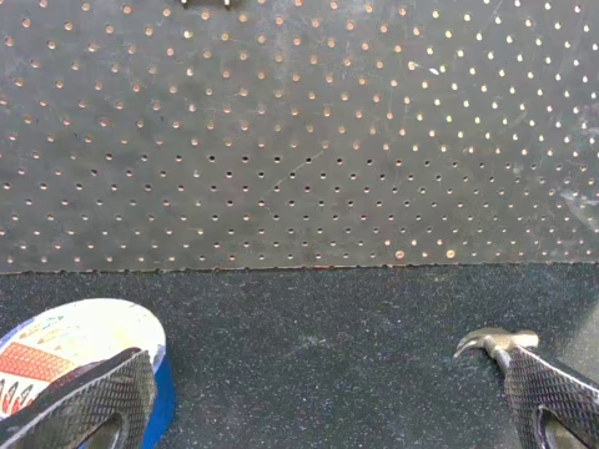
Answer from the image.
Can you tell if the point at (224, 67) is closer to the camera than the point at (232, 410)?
No.
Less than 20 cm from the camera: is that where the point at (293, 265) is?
No.
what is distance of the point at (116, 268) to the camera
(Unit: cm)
36.7 cm.
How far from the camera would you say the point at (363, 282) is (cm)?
36.4 cm.
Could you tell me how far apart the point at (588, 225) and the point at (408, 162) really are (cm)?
19.8 cm.
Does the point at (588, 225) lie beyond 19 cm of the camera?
Yes.
